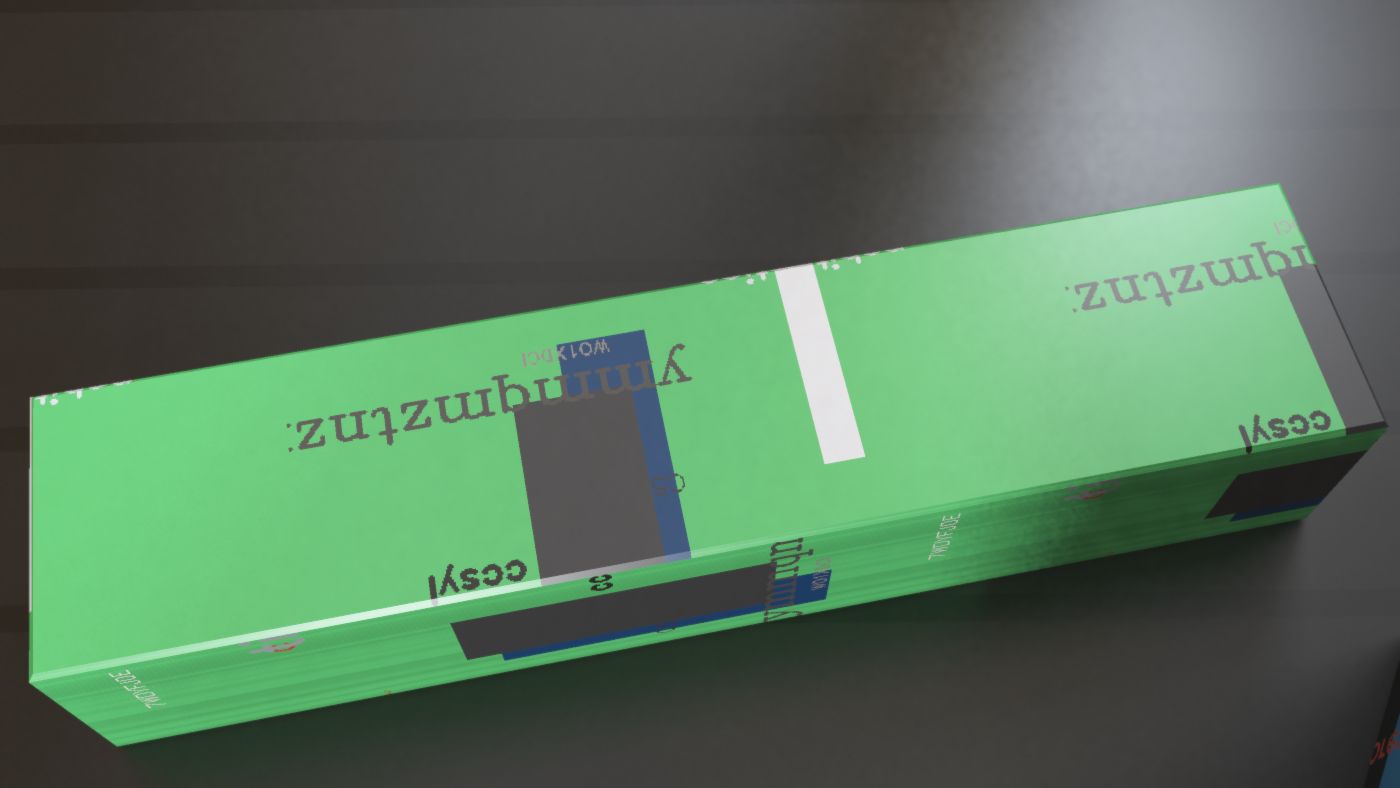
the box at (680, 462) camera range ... 22 cm
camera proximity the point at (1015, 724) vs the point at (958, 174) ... the point at (1015, 724)
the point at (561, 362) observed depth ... 23 cm
